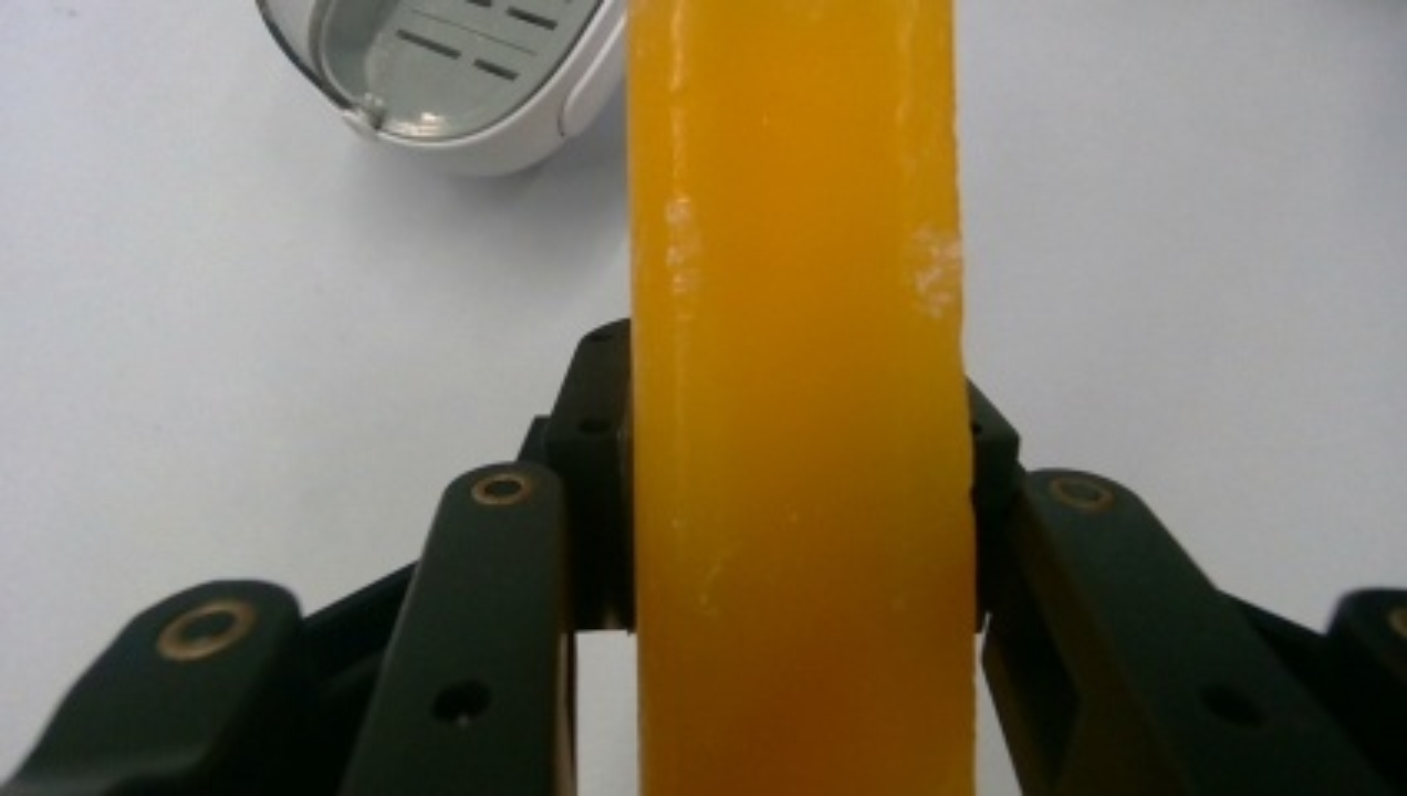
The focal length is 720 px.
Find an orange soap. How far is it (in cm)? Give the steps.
Position in the image: (804, 446)
Opposite edges: (637, 400), (965, 395)
Span in pixels = sqrt((965 - 637)**2 + (400 - 395)**2) = 328 px
Real span ~ 3.3 cm
Distance = focal length * real span / span in pixels = 720 * 3.3 / 328 = 7.2 cm
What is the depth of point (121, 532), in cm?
21.8
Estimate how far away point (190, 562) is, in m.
0.215
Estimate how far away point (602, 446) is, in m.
0.081
